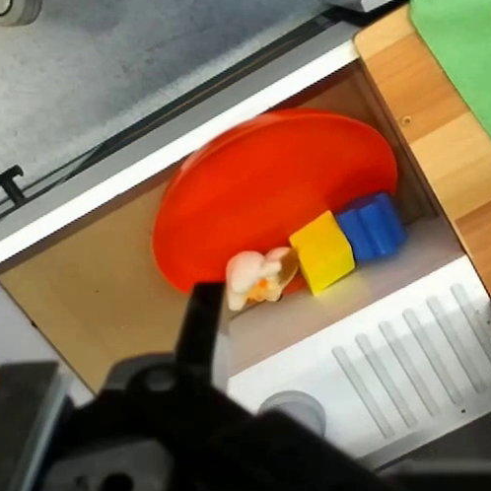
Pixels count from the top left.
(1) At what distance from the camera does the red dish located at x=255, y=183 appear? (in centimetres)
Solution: 51.9 centimetres
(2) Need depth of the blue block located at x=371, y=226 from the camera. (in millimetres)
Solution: 529 millimetres
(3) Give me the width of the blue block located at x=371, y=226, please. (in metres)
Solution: 0.041 metres
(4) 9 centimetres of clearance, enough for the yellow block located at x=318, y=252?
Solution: Yes
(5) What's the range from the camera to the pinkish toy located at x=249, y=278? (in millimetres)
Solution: 536 millimetres
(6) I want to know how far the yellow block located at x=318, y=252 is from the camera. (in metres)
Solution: 0.549 metres
